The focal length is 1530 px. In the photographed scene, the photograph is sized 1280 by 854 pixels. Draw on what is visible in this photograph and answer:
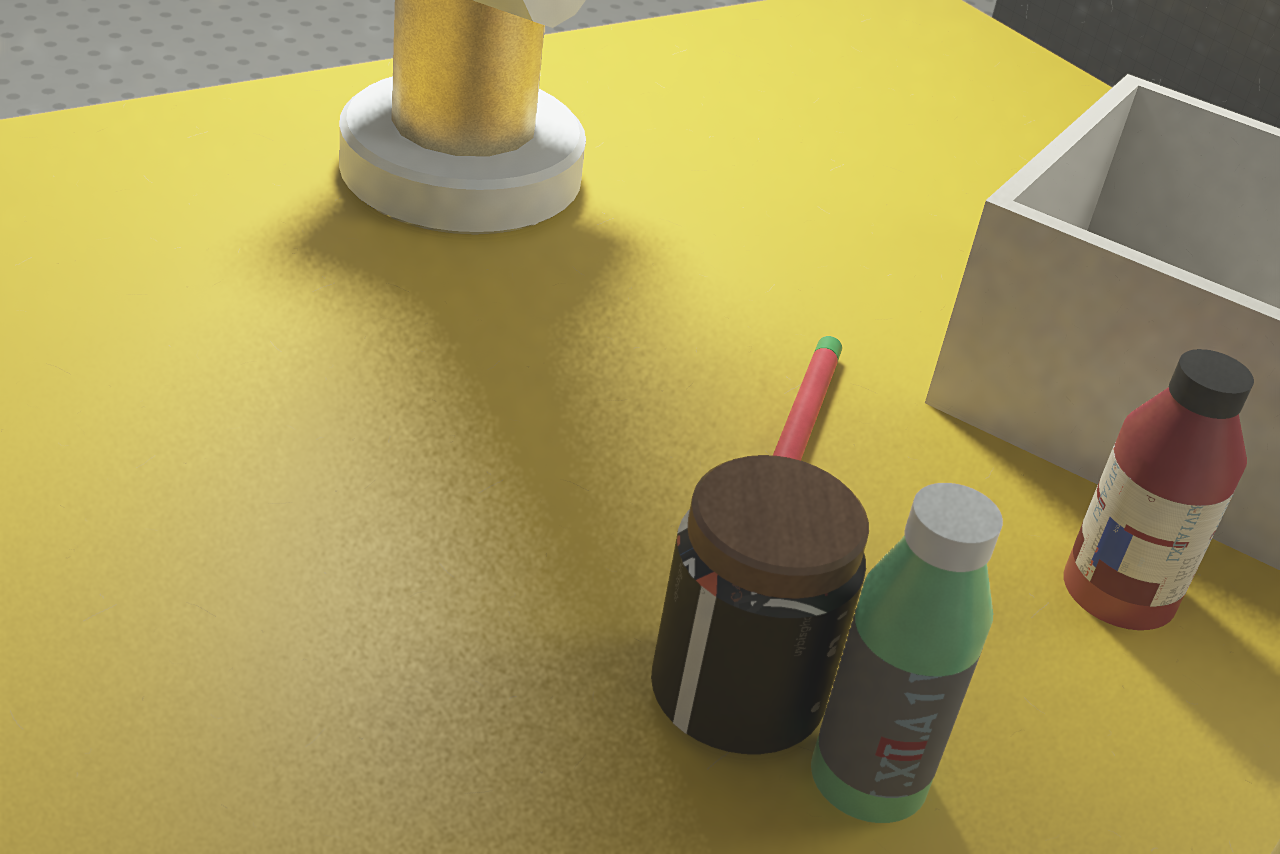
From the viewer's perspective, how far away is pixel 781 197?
94.3cm

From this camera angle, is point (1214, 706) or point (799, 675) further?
point (1214, 706)

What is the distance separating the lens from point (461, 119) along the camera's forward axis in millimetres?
848

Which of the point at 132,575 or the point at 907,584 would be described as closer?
the point at 907,584

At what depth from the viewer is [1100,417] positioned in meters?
0.736

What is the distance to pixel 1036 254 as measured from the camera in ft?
2.346

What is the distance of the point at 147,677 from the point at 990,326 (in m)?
0.420

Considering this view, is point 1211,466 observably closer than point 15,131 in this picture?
Yes

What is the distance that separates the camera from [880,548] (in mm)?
696

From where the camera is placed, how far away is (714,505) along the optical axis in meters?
0.551

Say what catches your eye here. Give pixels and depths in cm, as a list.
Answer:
- bottle [909,658]: 52.1 cm

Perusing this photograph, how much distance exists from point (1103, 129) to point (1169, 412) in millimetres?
249

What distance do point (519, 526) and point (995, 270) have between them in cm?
25.8

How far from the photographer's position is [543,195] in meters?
0.866

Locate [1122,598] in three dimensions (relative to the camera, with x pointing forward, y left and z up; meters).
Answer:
(0.666, -0.210, -0.075)

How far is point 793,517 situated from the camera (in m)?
0.551

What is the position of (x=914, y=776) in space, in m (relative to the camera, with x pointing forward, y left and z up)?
(0.559, -0.100, -0.128)

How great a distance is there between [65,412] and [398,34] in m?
0.286
